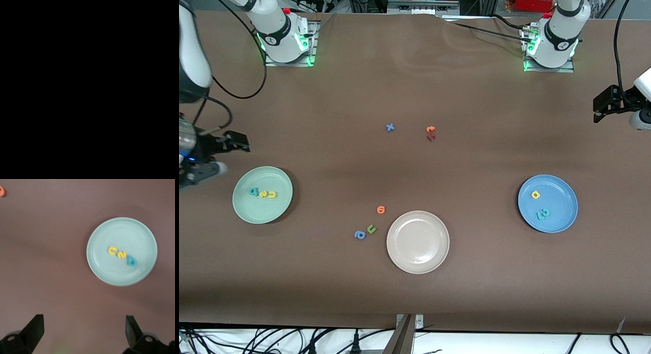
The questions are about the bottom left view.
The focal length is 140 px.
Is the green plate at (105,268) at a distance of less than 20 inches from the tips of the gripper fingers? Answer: yes
